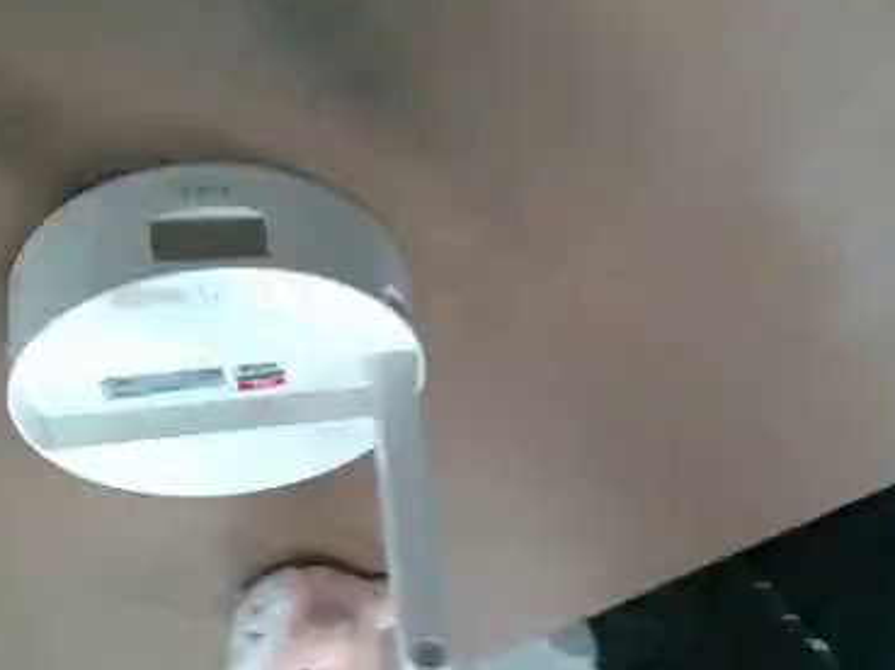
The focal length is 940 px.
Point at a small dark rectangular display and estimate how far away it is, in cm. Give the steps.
Position in the image: (229, 236)
Endpoints: (151, 240), (265, 235)
Apparent size = sqrt((265 - 151)**2 + (240 - 235)**2) = 114 px
Actual size ~ 2.7 cm
Depth = focal length * actual size / apparent size = 940 * 2.7 / 114 = 22.3 cm
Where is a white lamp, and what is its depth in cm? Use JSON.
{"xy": [217, 345], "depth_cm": 25.4}
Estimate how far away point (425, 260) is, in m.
0.30
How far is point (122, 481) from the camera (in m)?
0.30
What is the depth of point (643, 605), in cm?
84.5
